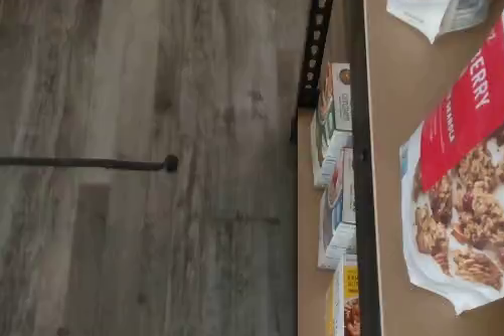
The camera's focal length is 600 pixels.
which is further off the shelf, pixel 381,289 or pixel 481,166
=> pixel 481,166
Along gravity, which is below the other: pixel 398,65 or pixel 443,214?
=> pixel 398,65
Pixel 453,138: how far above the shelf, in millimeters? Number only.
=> 80
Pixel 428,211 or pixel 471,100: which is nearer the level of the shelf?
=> pixel 428,211
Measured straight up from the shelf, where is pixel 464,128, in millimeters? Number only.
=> 90
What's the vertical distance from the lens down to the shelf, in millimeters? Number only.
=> 341
